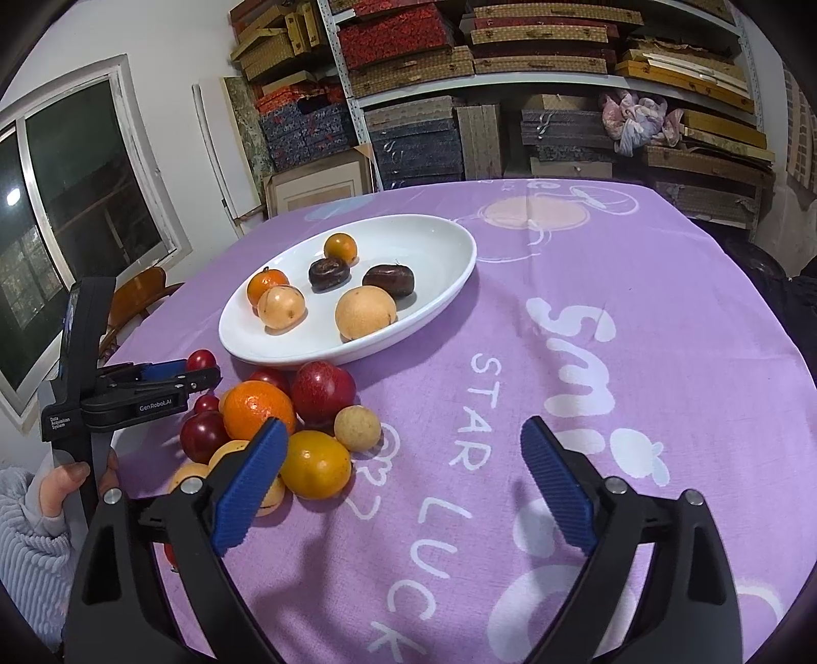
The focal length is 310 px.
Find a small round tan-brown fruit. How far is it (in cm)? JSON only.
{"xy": [364, 310], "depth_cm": 22.3}
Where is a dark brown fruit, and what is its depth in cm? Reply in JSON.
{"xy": [395, 280], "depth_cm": 24.5}
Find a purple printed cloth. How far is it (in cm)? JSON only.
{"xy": [600, 316], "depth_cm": 21.3}
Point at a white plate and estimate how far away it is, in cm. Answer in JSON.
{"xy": [438, 250], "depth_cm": 31.7}
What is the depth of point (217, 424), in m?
0.174
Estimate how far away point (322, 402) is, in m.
0.174
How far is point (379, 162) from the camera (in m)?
1.294
